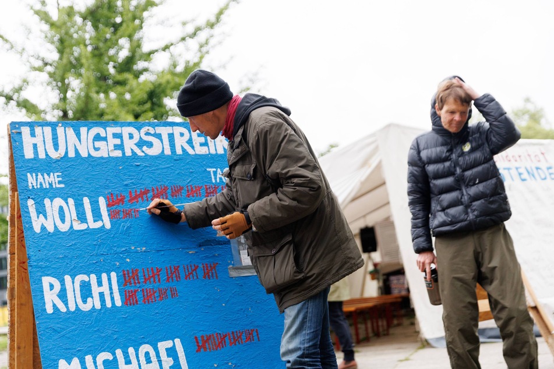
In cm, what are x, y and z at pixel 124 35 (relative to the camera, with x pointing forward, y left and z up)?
(1063, 275, 269)

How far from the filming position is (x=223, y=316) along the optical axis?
304 cm

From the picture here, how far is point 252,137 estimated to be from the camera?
2484 millimetres

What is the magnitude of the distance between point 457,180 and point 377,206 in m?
6.78

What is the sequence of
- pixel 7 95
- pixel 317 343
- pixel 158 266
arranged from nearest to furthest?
pixel 317 343 < pixel 158 266 < pixel 7 95

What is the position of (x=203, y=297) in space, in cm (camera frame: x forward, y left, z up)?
(303, 38, -58)

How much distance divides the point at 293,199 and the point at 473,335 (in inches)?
60.8

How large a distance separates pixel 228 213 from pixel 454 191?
1.30m

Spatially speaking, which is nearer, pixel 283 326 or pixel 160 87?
pixel 283 326

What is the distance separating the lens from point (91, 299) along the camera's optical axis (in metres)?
2.75

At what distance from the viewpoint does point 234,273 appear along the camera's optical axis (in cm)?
315

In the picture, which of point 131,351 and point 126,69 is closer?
point 131,351

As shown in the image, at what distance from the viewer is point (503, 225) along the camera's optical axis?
3303 millimetres

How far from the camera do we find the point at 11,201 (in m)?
2.86

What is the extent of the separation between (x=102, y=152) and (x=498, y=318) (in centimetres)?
229

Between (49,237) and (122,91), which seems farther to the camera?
(122,91)

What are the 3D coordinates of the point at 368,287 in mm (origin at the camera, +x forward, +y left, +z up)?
(12805, -1989, -2249)

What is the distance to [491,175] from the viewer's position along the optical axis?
3.29 metres

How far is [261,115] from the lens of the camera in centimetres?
251

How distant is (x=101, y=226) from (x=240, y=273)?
2.52 feet

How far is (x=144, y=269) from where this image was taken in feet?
9.61

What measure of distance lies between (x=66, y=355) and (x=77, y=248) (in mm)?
495

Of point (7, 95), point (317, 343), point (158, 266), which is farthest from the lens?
point (7, 95)
